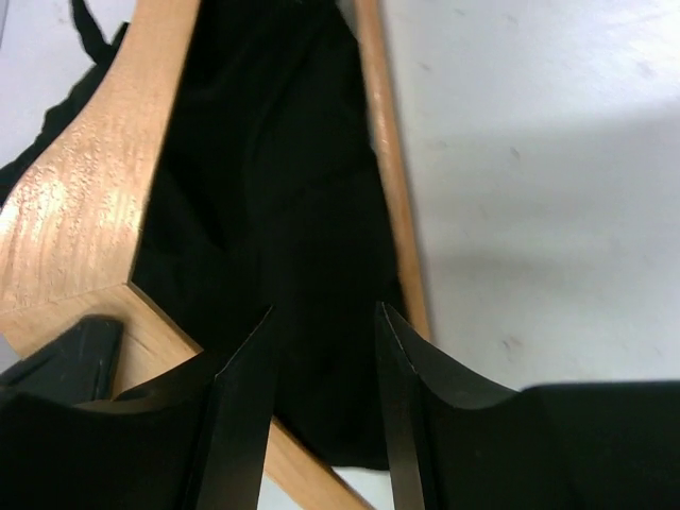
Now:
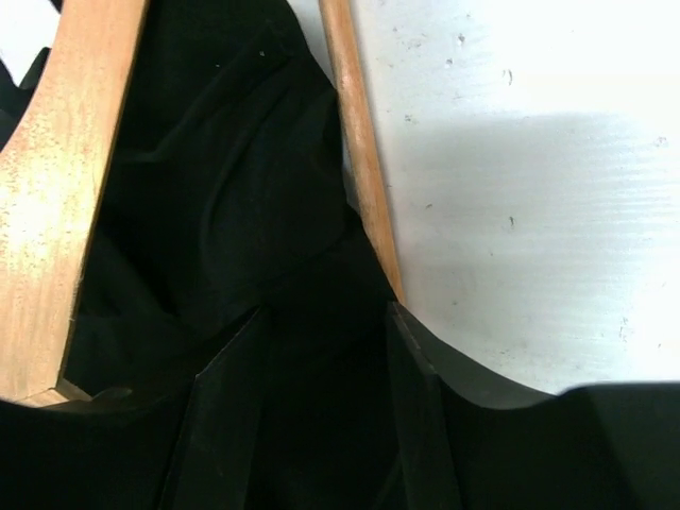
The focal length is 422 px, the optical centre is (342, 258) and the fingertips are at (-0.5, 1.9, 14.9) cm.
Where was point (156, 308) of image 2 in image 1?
[207, 245]
